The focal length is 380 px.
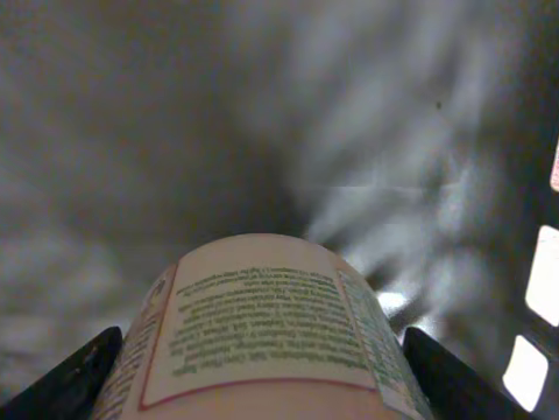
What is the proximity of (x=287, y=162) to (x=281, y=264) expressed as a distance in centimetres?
5.1

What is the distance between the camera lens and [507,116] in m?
0.113

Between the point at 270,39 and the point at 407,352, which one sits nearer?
the point at 407,352

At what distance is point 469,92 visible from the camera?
0.115 m

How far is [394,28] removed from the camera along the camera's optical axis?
11.1 centimetres

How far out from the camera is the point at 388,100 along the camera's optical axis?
117mm

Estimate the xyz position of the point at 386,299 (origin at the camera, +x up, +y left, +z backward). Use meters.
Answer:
(-0.033, -0.039, -0.139)

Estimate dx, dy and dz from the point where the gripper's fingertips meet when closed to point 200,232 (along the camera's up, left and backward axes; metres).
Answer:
(0.027, 0.025, -0.038)

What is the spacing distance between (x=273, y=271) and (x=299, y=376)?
0.025 meters

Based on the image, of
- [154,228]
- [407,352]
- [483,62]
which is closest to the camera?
[407,352]

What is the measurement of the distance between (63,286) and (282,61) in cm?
11.5

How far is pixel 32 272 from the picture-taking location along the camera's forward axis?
0.459 ft

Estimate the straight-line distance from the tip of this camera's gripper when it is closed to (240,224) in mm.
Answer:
48

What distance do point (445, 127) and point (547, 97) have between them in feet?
0.087

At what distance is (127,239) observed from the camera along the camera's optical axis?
13.5 cm

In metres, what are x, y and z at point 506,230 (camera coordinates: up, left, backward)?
(-0.006, -0.070, -0.119)

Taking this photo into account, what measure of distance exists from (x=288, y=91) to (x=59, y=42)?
0.239ft

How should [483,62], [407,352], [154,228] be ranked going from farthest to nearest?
[154,228]
[483,62]
[407,352]

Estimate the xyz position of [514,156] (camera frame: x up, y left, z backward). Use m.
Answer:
(0.016, -0.070, -0.114)

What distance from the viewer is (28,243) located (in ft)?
0.447

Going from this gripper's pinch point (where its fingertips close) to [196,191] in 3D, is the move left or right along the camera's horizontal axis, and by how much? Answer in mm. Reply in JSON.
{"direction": "left", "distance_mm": 25}

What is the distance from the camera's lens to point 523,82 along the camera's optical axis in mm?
108

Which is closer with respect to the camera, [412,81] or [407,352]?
[407,352]

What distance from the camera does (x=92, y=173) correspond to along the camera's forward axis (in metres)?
0.127

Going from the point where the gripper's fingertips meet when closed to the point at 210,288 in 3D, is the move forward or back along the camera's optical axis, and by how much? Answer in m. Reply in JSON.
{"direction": "back", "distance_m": 0.019}

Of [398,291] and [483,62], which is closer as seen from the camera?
[483,62]

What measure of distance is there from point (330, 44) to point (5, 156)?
11.5 cm
